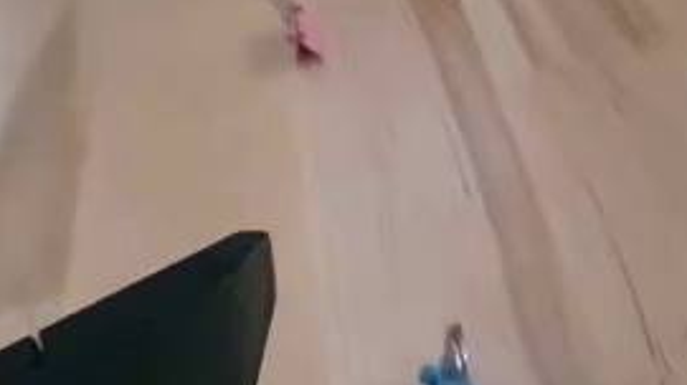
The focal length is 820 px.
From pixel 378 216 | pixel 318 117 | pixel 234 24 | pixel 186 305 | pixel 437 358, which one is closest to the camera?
pixel 186 305

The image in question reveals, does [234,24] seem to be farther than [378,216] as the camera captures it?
Yes

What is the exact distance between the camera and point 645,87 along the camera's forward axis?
162 millimetres

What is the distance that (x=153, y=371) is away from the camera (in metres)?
0.08

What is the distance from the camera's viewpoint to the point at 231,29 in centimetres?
22.0

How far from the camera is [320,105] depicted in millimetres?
190

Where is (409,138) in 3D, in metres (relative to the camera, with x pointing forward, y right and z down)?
(0.174, 0.014, -0.012)

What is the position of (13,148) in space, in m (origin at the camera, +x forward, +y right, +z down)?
(0.213, -0.077, -0.011)

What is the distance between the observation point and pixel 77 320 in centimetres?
8.5

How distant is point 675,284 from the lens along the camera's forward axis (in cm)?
13.3

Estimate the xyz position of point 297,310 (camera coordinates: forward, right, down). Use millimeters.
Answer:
(155, -7, 21)

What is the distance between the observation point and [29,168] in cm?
20.6

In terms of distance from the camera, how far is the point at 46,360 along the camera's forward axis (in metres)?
0.08

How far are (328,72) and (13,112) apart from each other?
8.3cm

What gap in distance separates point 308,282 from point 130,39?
0.345 ft

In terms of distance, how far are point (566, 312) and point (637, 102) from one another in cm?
5.1

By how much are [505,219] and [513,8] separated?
0.208 ft

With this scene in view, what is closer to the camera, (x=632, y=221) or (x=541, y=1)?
(x=632, y=221)

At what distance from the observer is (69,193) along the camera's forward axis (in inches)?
7.73

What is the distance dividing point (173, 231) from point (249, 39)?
0.06 metres

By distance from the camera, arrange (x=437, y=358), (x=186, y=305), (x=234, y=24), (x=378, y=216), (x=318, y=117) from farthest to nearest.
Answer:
(x=234, y=24) → (x=318, y=117) → (x=378, y=216) → (x=437, y=358) → (x=186, y=305)

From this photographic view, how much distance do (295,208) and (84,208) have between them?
0.161 ft
